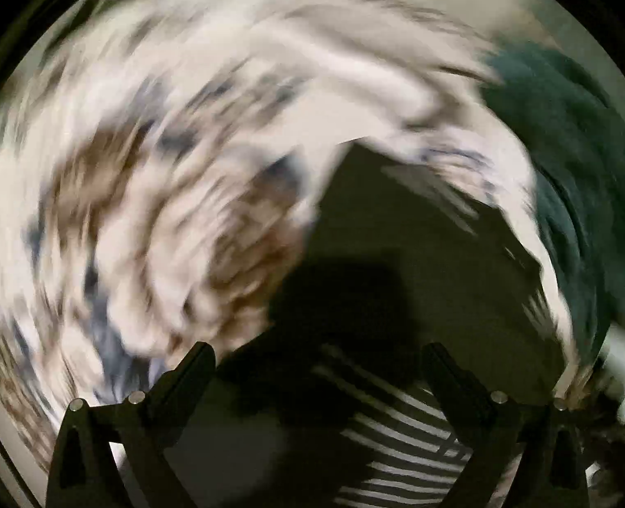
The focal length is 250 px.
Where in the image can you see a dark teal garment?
(578,187)

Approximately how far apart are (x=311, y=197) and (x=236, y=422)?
0.210 metres

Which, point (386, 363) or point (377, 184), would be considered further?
point (377, 184)

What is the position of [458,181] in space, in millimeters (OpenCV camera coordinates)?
(192, -99, 282)

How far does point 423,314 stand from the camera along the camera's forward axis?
0.220 metres

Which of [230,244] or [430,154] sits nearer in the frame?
[230,244]

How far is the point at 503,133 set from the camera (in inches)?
13.85

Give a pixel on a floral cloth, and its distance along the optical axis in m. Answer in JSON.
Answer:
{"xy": [159, 204], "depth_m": 0.196}

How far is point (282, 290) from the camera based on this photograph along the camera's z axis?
0.664 ft

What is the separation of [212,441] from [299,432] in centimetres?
7.5

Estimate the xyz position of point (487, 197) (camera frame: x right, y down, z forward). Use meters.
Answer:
(0.249, -0.085, 0.289)

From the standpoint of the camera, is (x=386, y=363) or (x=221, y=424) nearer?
(x=221, y=424)

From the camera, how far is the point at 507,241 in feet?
0.893

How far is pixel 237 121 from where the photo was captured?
0.765 ft

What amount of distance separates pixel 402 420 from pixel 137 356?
0.242m

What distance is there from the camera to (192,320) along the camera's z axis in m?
0.178

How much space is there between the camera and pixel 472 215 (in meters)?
0.268

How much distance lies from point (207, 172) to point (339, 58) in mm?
234

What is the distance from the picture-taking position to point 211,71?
0.245 m
